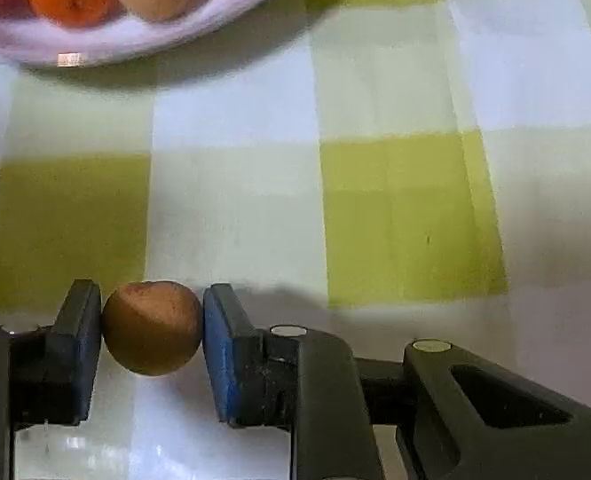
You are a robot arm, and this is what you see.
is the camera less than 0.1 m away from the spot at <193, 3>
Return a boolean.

False

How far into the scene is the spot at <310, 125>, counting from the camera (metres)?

0.221 m

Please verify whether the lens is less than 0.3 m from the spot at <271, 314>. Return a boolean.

True

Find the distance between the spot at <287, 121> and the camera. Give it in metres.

0.221 m

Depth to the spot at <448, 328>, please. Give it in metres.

0.194 m

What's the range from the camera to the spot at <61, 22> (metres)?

0.219 m

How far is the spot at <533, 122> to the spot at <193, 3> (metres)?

0.129 m

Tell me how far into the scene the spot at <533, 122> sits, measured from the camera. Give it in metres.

0.218 m

